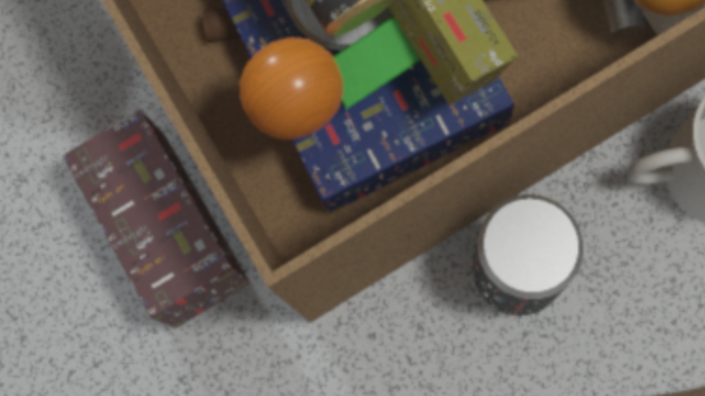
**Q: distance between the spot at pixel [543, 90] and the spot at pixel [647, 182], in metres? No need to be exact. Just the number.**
0.11

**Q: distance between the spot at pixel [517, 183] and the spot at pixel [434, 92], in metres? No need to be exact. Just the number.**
0.09

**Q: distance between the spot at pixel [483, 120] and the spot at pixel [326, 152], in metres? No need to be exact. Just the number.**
0.11

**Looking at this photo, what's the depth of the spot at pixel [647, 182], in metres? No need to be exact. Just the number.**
0.82

